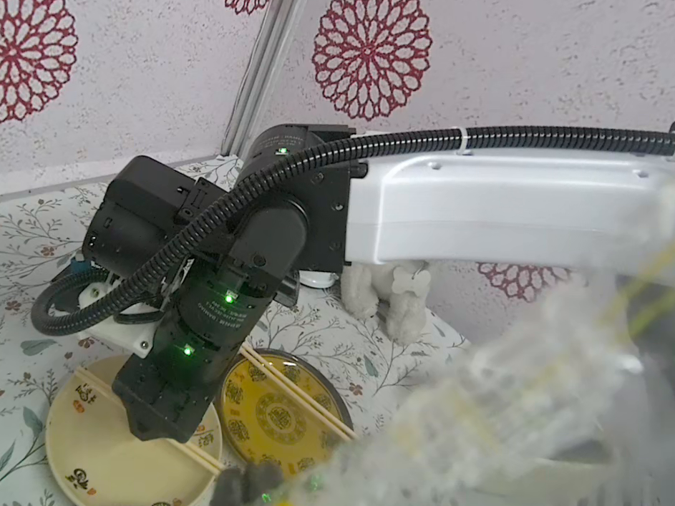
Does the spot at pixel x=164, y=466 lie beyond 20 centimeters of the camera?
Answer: Yes.
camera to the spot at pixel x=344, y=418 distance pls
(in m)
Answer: 0.535 meters.
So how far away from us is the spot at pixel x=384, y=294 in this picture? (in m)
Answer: 0.700 meters.
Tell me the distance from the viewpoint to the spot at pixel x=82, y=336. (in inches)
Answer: 18.0 inches.
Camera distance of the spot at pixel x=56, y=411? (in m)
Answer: 0.384 meters.
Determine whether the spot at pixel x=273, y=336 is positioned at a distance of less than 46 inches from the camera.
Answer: Yes.
